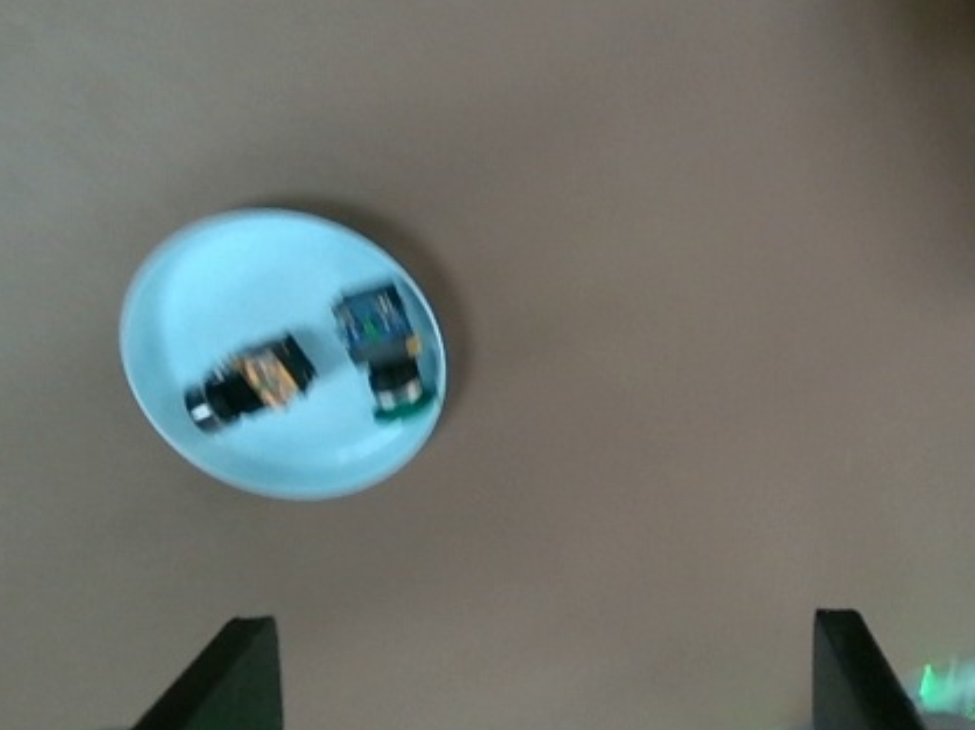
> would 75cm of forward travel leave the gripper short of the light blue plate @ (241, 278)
No
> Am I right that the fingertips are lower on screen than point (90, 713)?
No
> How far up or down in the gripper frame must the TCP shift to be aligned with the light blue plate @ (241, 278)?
Up by 3.6cm
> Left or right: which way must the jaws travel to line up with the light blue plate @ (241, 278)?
left
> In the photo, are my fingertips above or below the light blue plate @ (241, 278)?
Below
